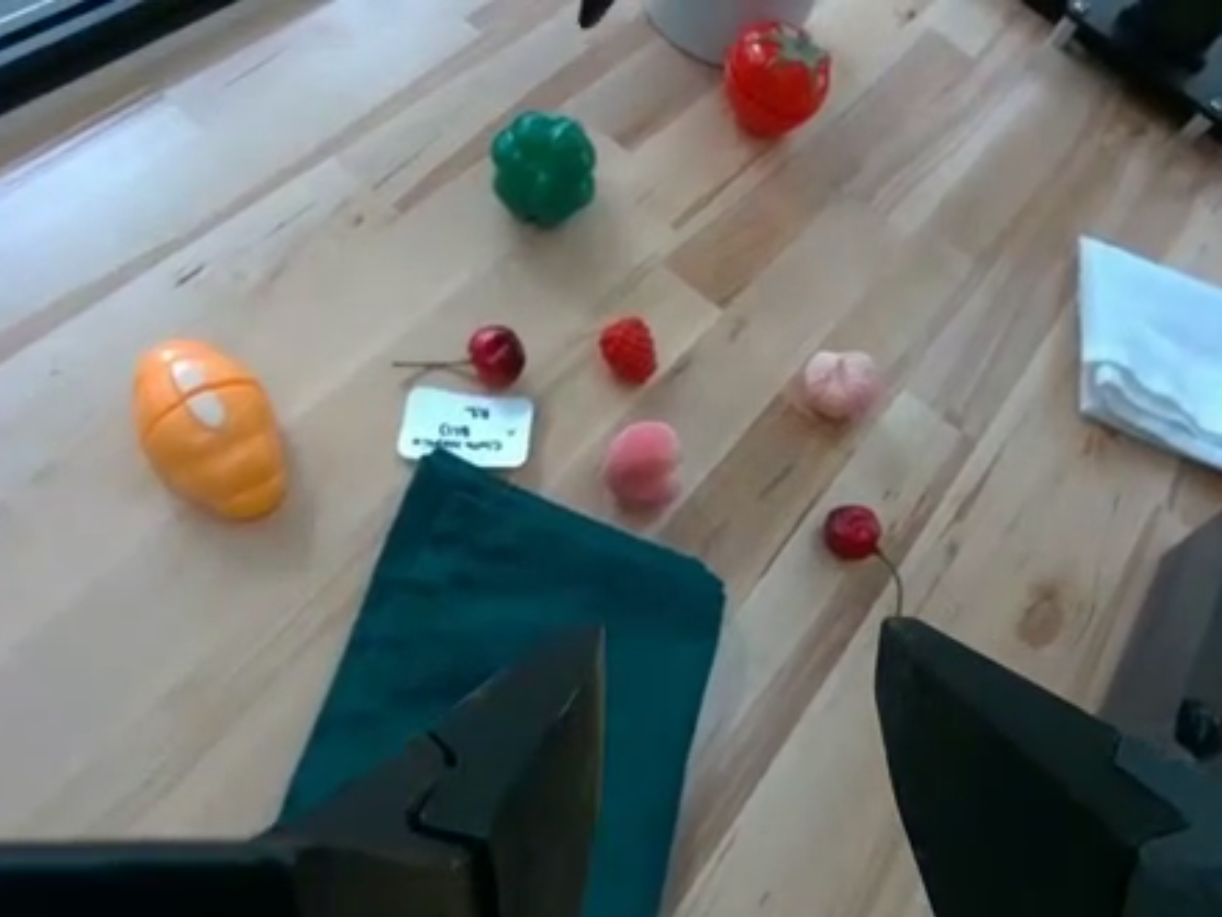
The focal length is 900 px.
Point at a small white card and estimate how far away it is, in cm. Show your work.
Pixel: (476, 426)
Opposite edges: (403, 421), (530, 435)
Size in pixels = sqrt((530 - 403)**2 + (435 - 421)**2) = 128 px
Physical size ~ 5.0 cm
Distance = focal length * physical size / size in pixels = 900 * 5.0 / 128 = 35.2 cm
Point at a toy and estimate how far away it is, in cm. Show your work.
Pixel: (204, 415)
Opposite edges: (185, 339), (229, 517)
Size in pixels = sqrt((229 - 185)**2 + (517 - 339)**2) = 183 px
Physical size ~ 6.5 cm
Distance = focal length * physical size / size in pixels = 900 * 6.5 / 183 = 32.0 cm
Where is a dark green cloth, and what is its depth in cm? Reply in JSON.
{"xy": [498, 571], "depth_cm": 32.5}
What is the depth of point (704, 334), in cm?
41.5
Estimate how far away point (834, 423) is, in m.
0.41
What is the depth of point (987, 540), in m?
0.41
